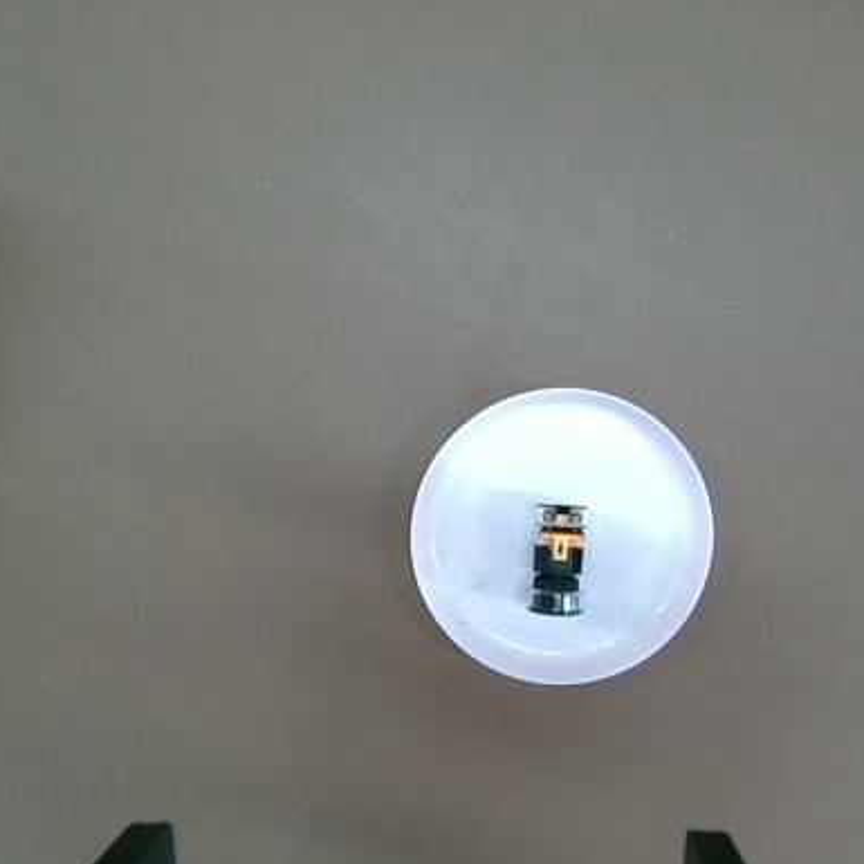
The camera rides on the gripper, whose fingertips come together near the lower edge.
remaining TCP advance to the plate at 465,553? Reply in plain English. Ignoring sideways offset, the plate at 465,553 is ahead of the fingertips along the gripper's axis by 38.5 centimeters.
